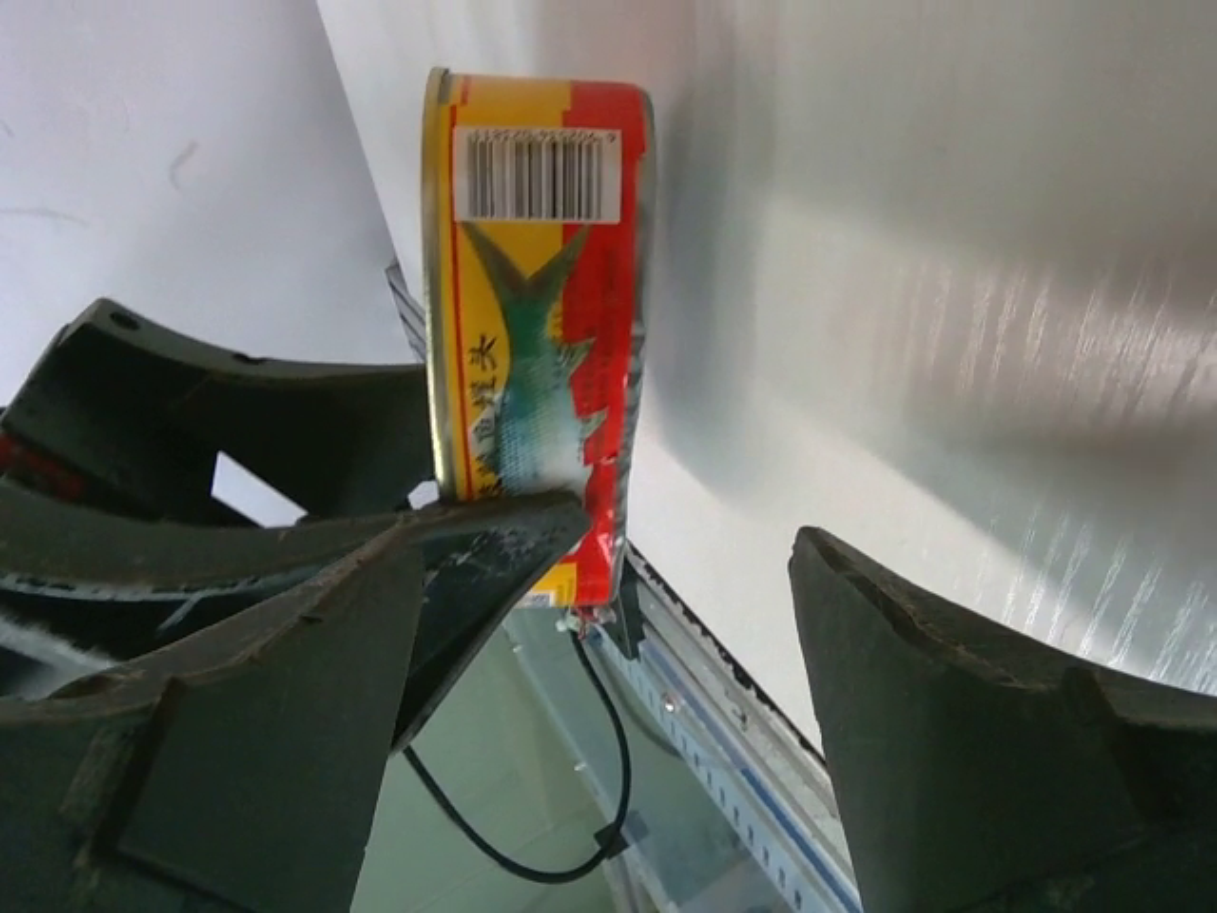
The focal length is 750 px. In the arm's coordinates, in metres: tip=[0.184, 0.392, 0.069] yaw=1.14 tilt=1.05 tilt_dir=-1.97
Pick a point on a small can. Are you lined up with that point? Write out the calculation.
Small can: at (539, 166)
Going straight down, the gripper lands at: (828, 428)
Offset right in the picture ≈ -0.049 m
Offset up in the picture ≈ 0.051 m
Picture right, in the arm's axes = (cos(yaw), sin(yaw)) = (cos(1.14), sin(1.14)) = (0.418, 0.909)
Picture up, in the arm's axes = (-sin(yaw), cos(yaw)) = (-0.909, 0.418)
Move = offset right × picture right + offset up × picture up = -0.049 × (0.418, 0.909) + 0.051 × (-0.909, 0.418) = (-0.067, -0.023) m
Target = tip + move = (0.184, 0.392) + (-0.067, -0.023) = (0.117, 0.369) m
Length of the move = √((-0.067)² + (-0.023)²) = 0.071 m
Lined up (within 0.02 m)? 0.071 ≥ 0.02, so no
